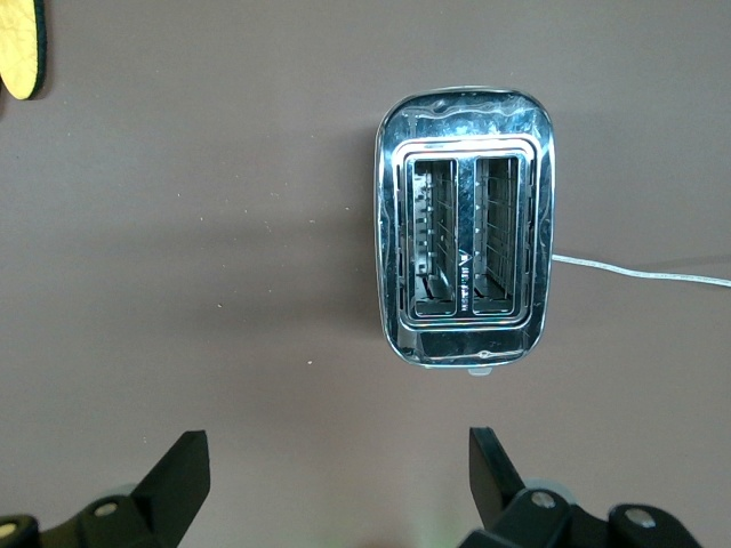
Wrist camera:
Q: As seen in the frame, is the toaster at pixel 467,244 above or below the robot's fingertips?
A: above
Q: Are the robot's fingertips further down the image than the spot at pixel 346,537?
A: no
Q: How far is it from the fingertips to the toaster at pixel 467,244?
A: approximately 26.3 centimetres
